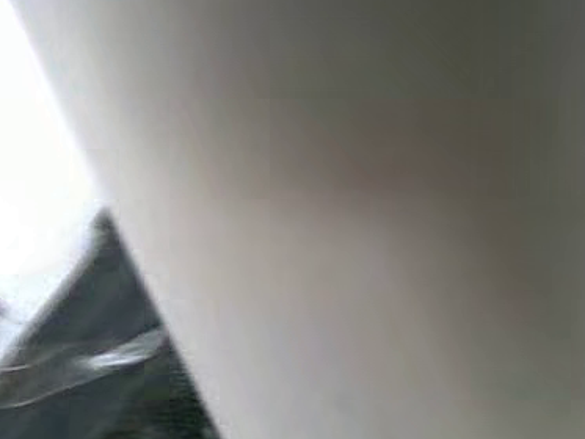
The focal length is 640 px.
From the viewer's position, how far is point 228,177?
49 millimetres

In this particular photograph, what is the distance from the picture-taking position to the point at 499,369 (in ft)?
0.17

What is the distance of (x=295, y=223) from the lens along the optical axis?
0.159 feet

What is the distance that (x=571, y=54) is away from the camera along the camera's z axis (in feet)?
0.13

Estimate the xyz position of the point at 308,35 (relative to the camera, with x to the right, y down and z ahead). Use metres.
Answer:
(0.001, -0.012, 0.042)

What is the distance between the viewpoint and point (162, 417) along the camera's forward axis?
0.218ft

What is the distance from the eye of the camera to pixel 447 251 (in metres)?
0.05

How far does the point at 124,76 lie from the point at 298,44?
0.01 metres

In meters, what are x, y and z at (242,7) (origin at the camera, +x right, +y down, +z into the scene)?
(-0.003, -0.014, 0.043)

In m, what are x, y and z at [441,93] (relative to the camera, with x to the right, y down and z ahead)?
(0.010, -0.008, 0.042)

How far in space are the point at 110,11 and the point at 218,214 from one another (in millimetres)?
16

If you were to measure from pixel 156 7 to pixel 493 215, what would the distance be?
2.7 cm

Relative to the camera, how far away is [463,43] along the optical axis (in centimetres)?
4.1

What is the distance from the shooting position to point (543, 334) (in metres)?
0.05

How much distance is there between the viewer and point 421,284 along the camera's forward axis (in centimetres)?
4.8
